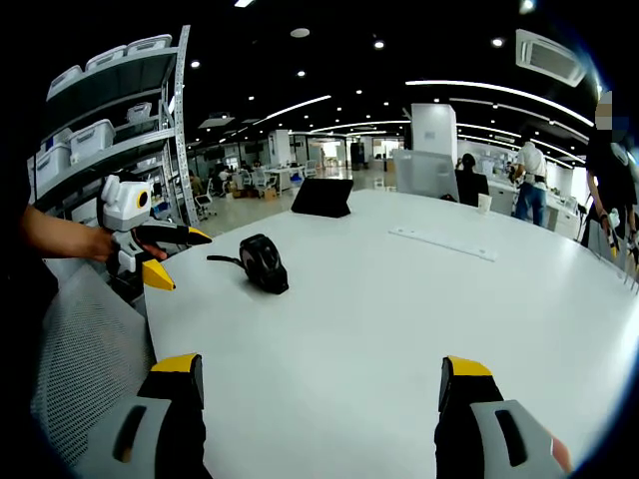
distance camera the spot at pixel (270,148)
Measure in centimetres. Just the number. 529.9
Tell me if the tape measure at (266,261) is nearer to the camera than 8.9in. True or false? false
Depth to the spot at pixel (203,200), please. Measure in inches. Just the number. 162.4
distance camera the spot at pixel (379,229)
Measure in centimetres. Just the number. 57.8
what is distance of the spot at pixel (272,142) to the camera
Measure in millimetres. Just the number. 5234
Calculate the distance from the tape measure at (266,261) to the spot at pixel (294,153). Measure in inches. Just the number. 224.4
